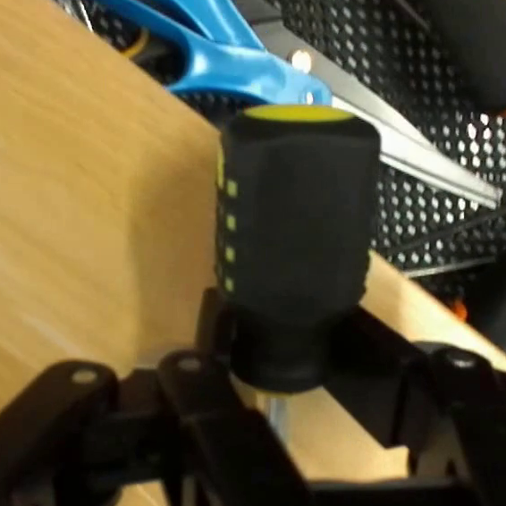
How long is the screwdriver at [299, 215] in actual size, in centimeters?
That's around 6.3 cm.
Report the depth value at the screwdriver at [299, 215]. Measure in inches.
Depth: 5.3 in.
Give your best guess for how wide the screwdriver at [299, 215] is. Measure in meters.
I'd put it at 0.032 m.
